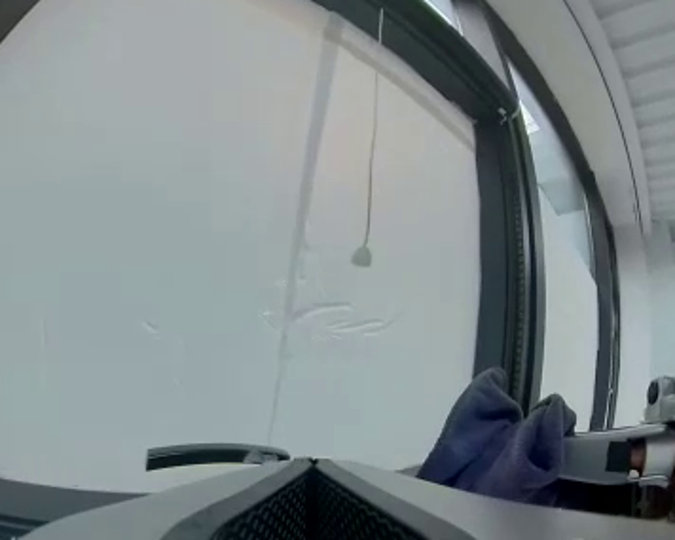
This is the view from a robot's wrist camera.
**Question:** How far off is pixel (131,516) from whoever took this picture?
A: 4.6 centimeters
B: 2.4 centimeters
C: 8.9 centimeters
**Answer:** A

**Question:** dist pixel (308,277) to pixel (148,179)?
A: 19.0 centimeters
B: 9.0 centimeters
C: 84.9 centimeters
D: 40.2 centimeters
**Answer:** A

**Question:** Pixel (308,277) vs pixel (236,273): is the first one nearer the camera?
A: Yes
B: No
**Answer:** B

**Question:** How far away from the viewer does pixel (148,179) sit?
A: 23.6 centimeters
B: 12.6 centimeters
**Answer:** A

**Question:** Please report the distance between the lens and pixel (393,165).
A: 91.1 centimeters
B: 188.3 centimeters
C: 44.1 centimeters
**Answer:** C

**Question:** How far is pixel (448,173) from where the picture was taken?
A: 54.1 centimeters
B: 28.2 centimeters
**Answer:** A

